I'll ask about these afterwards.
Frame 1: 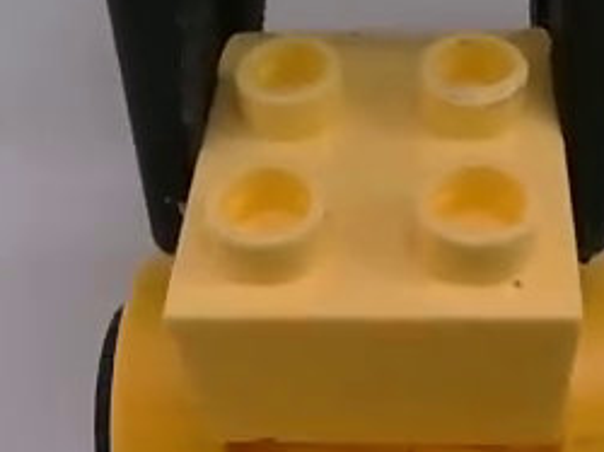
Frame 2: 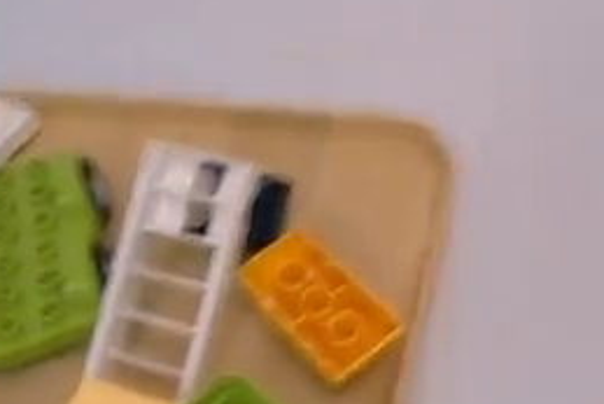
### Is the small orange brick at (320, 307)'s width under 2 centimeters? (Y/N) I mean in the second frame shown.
N

